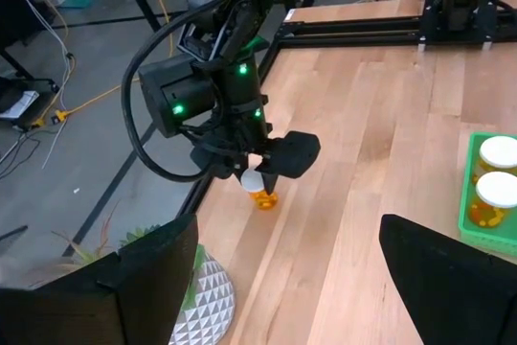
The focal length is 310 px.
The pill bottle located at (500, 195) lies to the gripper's right.
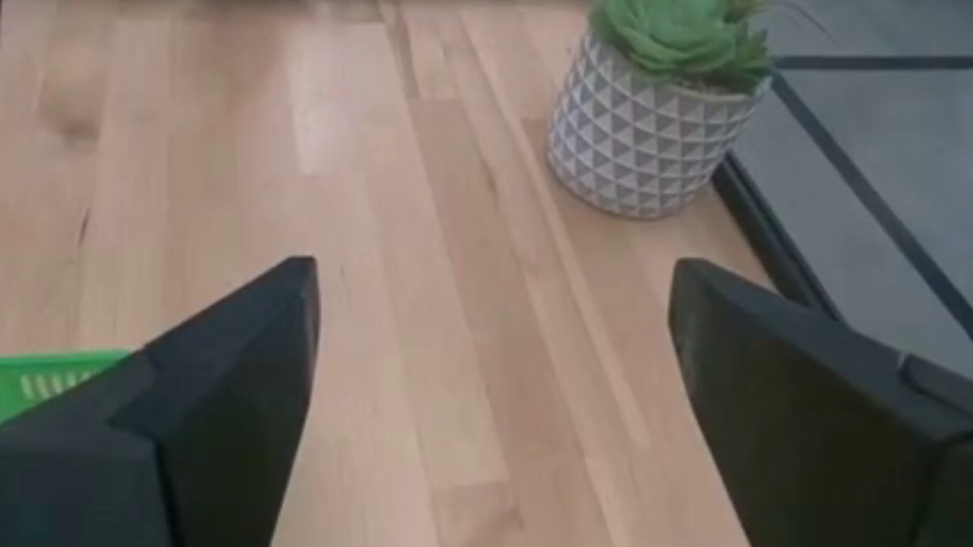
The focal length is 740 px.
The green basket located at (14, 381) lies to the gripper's left.
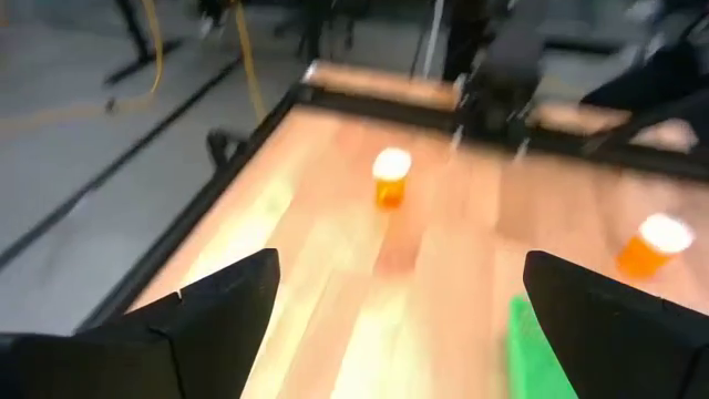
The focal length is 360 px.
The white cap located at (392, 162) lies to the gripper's right.
